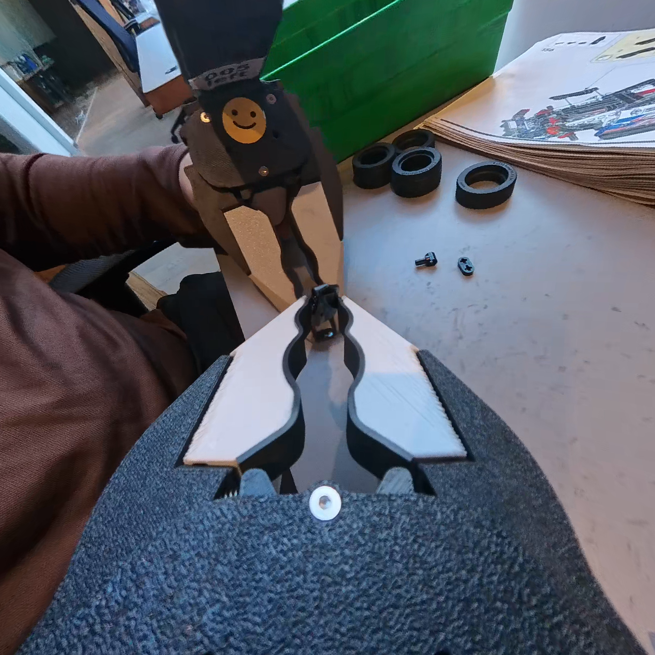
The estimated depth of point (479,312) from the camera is 7.1 inches.
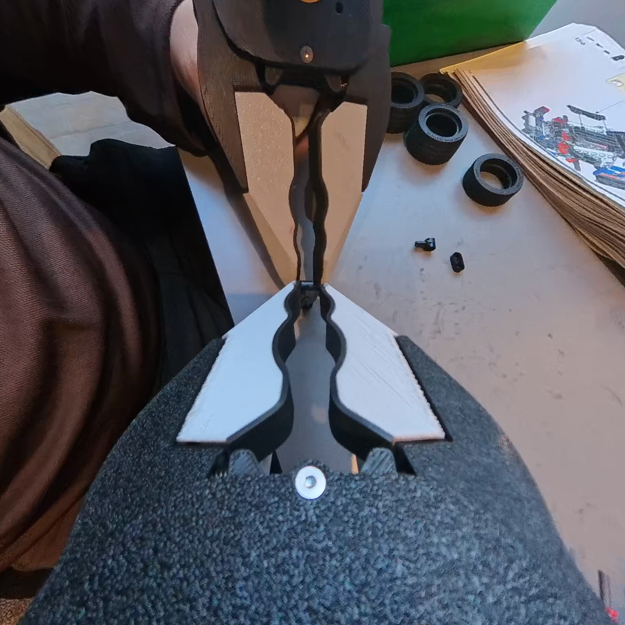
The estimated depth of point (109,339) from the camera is 7.9 inches.
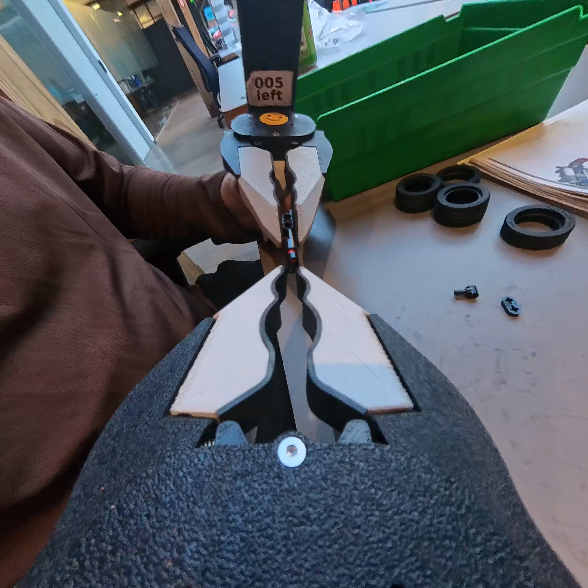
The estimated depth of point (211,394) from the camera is 2.6 inches.
